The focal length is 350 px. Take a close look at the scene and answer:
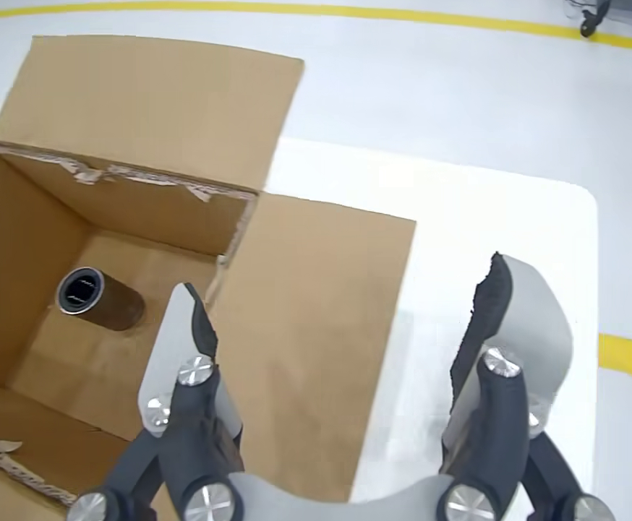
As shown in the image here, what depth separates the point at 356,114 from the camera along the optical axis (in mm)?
1396

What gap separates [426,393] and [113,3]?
110.99 inches

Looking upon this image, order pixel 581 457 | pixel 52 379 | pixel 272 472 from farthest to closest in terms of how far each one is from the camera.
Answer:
pixel 52 379 → pixel 581 457 → pixel 272 472

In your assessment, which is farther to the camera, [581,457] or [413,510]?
[581,457]

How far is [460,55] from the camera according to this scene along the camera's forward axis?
1.47 metres

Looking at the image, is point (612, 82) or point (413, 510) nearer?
point (413, 510)

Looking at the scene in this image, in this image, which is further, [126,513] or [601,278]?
[601,278]

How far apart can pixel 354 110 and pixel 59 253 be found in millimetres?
1223

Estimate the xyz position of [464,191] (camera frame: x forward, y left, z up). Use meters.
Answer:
(0.423, -0.185, 0.087)

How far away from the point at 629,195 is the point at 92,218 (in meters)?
1.46

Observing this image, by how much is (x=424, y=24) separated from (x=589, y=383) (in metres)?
1.82

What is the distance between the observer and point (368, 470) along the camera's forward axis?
12.36 inches

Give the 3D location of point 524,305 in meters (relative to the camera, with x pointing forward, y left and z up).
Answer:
(0.077, -0.049, -0.011)

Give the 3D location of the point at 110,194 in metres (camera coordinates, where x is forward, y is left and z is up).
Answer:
(0.356, 0.201, 0.064)

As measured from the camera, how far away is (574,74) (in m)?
1.31

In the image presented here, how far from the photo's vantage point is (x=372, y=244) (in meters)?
0.23

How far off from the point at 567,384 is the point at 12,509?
0.44 m

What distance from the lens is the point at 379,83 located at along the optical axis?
4.794ft

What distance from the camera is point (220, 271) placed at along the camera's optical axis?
0.26 m

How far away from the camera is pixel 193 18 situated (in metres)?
1.93

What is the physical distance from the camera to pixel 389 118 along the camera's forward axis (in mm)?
1360

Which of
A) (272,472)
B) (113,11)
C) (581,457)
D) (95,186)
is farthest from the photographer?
(113,11)

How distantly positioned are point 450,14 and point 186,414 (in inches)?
82.15
